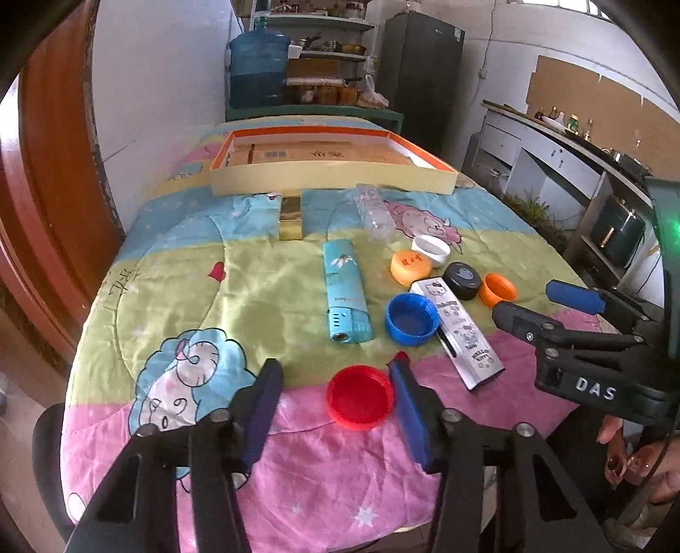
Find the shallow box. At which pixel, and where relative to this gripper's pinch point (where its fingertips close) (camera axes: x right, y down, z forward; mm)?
[332, 179], offset (-5, -162, 131)

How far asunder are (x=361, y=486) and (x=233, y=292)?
0.131 metres

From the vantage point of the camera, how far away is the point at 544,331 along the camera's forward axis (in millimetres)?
104

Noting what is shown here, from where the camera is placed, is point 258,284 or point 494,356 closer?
point 494,356

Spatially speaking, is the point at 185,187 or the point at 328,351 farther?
the point at 185,187

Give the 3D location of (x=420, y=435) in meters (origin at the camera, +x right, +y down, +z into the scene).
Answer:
(0.027, 0.044, 0.071)

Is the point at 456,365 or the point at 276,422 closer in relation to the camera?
the point at 276,422

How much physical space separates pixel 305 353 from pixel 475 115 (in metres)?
2.548

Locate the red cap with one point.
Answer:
[360, 397]

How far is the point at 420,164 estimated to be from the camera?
36.3 centimetres

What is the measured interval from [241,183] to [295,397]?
8.63 inches

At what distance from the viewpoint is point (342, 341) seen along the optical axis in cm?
14.1

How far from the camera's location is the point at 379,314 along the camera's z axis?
15.6cm

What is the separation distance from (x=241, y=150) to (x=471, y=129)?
90.85 inches

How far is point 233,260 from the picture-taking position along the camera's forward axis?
17.6 centimetres

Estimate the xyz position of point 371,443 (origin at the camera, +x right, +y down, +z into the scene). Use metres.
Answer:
(0.016, 0.065, 0.104)

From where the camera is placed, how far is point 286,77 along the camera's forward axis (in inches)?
33.29

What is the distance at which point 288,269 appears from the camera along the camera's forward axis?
175 mm

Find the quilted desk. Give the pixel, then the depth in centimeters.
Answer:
(272,289), 16.1 centimeters

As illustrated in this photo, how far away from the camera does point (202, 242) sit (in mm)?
189
